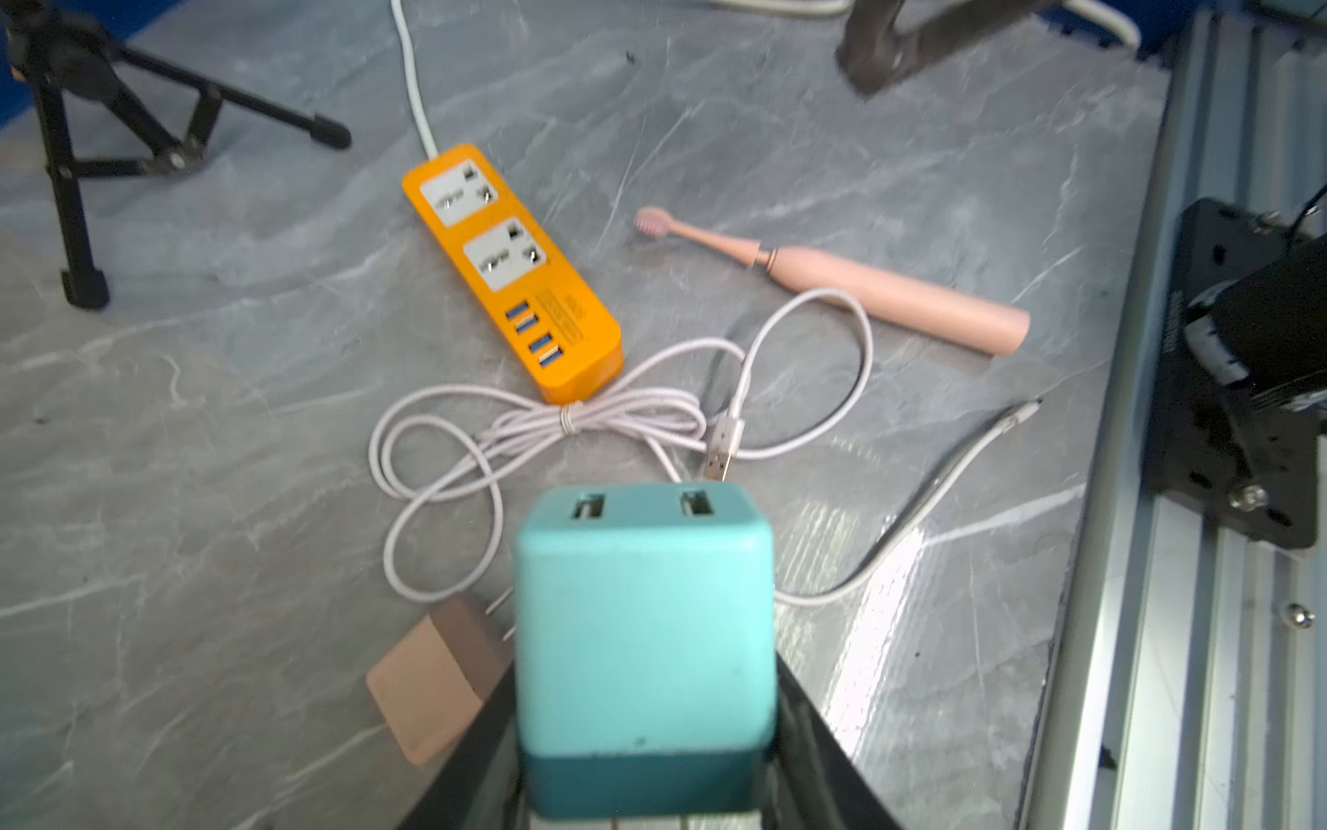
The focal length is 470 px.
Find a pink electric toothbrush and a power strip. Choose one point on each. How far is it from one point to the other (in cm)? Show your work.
Pink electric toothbrush: at (988, 326), depth ≈ 24.7 cm
Power strip: at (560, 330), depth ≈ 23.2 cm
Offset across the image ≈ 22.5 cm
Depth offset = 24.7 - 23.2 = 1.5 cm
Total distance = √(offset across the image² + depth offset²) = √(22.5² + 1.5²) = 22.5 cm
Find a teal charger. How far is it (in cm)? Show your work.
Pixel: (647, 698)
Opposite edges: (515, 654), (775, 646)
Span in the image = √((775 - 515)² + (654 - 646)²) = 260 px
Actual span ≈ 3.8 cm
Distance = focal length × actual span / span in the image = 470 × 3.8 / 260 = 6.9 cm
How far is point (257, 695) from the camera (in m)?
0.202
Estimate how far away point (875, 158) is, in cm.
31.7
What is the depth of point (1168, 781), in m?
0.196
